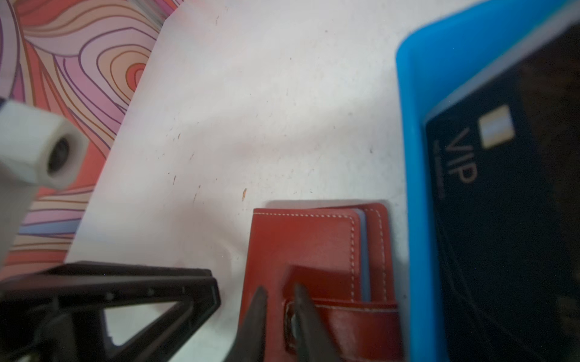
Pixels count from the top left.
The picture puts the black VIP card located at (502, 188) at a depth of 2.5 inches.
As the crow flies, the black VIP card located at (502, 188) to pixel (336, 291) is 2.7 inches.
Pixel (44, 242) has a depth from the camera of 16.0 inches.
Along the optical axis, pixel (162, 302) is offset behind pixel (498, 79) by 1.0 inches.
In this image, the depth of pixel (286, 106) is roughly 6.8 inches.
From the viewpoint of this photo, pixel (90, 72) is 18.8 inches away.
